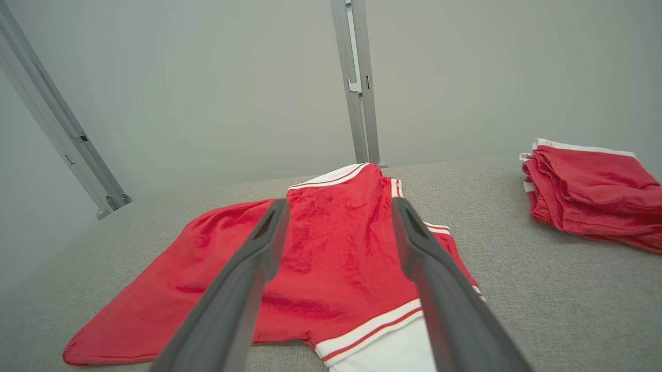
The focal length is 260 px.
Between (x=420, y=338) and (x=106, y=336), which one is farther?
(x=106, y=336)

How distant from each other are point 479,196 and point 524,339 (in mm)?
205

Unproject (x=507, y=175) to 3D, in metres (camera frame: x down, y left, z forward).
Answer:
(-0.016, -0.284, 0.403)

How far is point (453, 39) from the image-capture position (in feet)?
2.000

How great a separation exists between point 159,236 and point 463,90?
0.760 m

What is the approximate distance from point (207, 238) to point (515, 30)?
77.9 cm

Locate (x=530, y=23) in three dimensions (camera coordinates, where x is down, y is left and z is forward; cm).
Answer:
(-37.6, -46.4, 56.5)

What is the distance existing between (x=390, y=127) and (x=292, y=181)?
1.207ft

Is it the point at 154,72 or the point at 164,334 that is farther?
the point at 154,72

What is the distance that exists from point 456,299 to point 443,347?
0.012m

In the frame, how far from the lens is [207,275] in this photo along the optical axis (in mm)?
294

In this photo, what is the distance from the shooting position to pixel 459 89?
663 millimetres

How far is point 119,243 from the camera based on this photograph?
0.442 metres

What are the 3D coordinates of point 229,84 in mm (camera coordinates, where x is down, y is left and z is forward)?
(-296, 294, 746)

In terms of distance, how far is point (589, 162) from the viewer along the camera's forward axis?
325 mm

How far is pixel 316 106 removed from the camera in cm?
74.4

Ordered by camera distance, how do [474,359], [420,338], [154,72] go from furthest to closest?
[154,72] → [420,338] → [474,359]

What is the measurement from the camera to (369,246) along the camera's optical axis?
30.3cm

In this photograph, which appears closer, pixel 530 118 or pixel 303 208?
pixel 303 208

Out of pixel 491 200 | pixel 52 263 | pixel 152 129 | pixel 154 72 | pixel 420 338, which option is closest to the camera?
pixel 420 338

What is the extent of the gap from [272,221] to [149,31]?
89.7 centimetres

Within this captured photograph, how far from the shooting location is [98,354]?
0.823 ft

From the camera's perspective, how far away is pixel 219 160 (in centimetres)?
88.4
